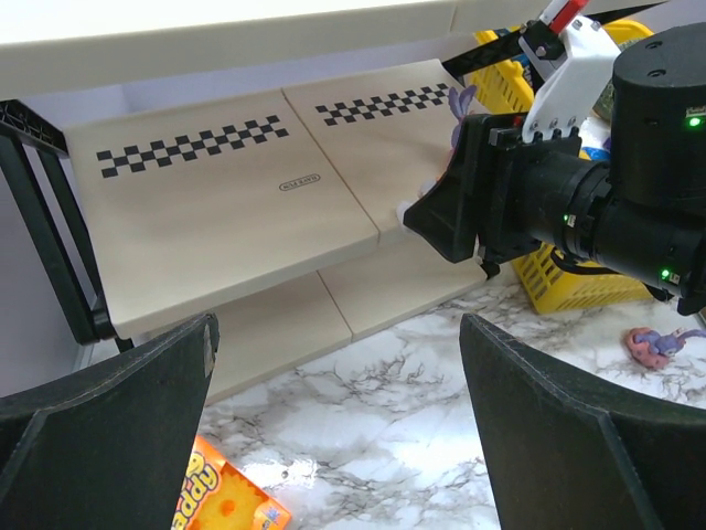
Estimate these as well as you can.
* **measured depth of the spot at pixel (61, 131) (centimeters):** 41
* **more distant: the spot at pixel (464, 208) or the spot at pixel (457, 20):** spot at pixel (464, 208)
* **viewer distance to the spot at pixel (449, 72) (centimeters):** 58
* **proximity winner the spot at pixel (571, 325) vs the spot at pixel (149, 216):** spot at pixel (149, 216)
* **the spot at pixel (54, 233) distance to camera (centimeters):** 30
